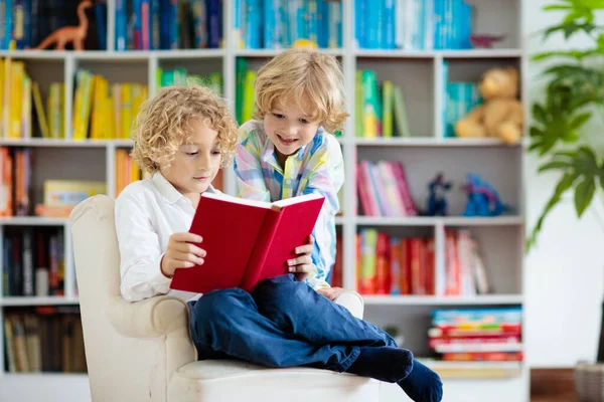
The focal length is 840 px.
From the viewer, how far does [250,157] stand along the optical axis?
2.25m

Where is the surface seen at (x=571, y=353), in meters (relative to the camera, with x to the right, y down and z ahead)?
(1.17, 0.66, 3.64)

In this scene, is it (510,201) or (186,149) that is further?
(510,201)

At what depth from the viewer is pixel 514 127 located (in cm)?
338

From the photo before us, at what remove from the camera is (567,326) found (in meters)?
3.64

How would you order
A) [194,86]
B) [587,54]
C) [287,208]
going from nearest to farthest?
[287,208], [194,86], [587,54]

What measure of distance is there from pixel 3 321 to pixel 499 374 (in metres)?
2.06

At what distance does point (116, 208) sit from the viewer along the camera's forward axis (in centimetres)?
188

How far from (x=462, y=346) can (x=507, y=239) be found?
1.80 ft

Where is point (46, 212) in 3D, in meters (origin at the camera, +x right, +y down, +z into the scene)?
(-1.06, 0.05, 3.46)

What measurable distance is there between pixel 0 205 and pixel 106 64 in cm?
76

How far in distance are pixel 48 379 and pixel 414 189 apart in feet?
5.65

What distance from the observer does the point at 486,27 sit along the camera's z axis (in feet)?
11.9

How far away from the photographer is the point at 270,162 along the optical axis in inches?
87.4

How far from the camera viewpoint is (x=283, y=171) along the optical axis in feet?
7.32

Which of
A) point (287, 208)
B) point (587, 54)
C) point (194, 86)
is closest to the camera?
point (287, 208)

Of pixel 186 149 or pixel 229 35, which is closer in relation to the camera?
pixel 186 149

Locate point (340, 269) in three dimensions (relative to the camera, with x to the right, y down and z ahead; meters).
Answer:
(0.16, 0.29, 3.47)

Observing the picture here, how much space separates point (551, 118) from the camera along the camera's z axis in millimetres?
3508

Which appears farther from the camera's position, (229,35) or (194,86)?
(229,35)

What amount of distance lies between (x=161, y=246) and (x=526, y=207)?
77.4 inches

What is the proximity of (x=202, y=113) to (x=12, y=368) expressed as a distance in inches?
80.6

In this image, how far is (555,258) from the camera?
3.64 m
